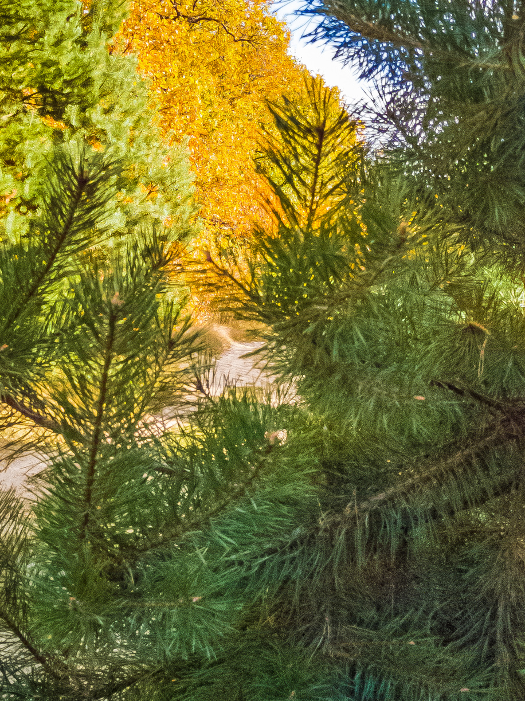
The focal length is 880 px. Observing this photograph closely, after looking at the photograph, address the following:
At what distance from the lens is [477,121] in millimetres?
1445

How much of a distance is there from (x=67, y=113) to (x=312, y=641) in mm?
9519

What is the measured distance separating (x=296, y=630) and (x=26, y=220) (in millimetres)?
969

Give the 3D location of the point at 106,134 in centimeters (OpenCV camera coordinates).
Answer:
(-190, -263, 1042)

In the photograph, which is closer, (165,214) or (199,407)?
(199,407)

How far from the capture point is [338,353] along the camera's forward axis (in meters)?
1.56

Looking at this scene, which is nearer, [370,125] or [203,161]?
[370,125]

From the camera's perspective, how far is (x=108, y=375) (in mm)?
1454

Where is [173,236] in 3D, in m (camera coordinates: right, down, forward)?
(-0.15, -0.20, 1.51)

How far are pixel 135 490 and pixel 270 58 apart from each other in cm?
1512

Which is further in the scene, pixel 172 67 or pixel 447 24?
pixel 172 67

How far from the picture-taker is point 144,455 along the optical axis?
157 centimetres

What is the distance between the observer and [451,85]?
1.42m

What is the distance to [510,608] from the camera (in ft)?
5.83

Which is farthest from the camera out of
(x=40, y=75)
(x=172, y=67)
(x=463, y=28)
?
(x=172, y=67)

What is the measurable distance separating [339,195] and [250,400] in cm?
40

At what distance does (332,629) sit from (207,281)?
2.50 ft

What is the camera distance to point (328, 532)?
177cm

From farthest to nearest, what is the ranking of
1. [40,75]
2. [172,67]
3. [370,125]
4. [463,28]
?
[172,67]
[40,75]
[370,125]
[463,28]

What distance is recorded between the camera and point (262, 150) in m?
1.45

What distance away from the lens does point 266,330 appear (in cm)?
155

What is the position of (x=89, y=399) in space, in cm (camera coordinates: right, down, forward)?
(-29, 8, 148)

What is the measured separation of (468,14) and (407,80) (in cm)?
18
